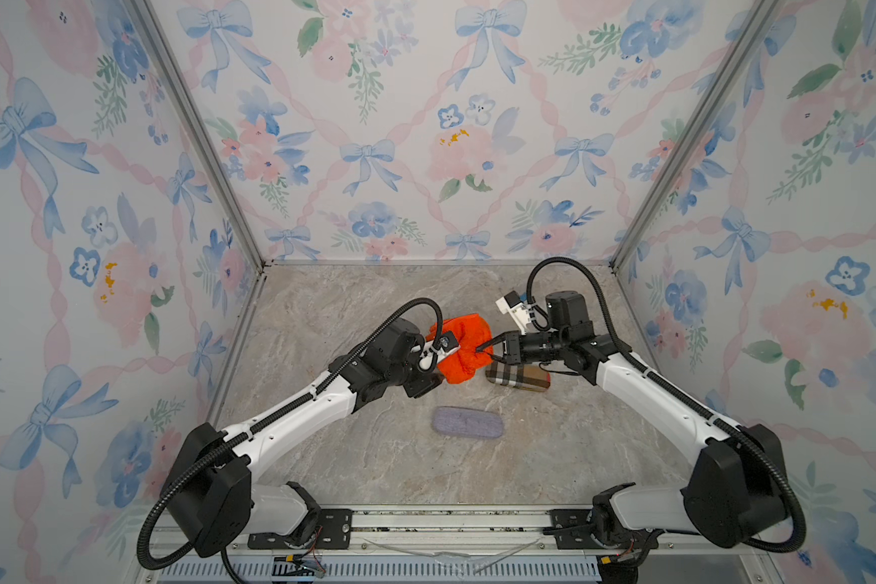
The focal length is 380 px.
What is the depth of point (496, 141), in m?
0.958
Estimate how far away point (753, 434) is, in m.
0.436
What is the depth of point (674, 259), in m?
1.022
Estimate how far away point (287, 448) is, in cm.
48.7
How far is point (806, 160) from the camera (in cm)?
66.3
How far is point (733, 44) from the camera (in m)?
0.779
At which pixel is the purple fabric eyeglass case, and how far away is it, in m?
(462, 421), 0.865 m
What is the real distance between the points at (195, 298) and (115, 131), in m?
0.380
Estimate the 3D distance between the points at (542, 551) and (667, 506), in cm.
31.1
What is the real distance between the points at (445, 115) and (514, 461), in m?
0.832
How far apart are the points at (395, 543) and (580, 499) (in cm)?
40.0
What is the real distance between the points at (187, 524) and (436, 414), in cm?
56.1
